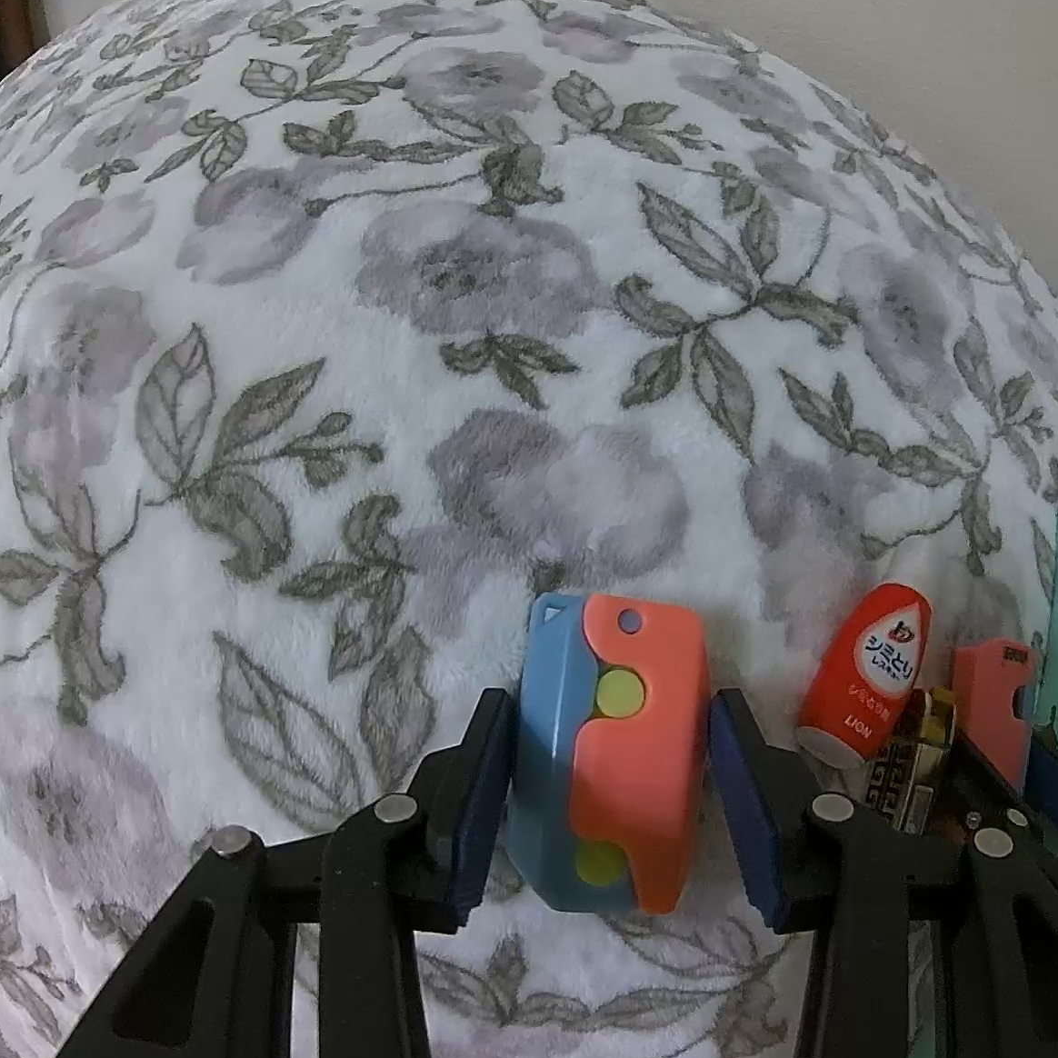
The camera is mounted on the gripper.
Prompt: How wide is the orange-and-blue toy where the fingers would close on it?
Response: 39 mm

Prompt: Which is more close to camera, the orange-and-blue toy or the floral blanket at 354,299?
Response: the orange-and-blue toy

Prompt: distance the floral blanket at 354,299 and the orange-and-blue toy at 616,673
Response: 124 mm

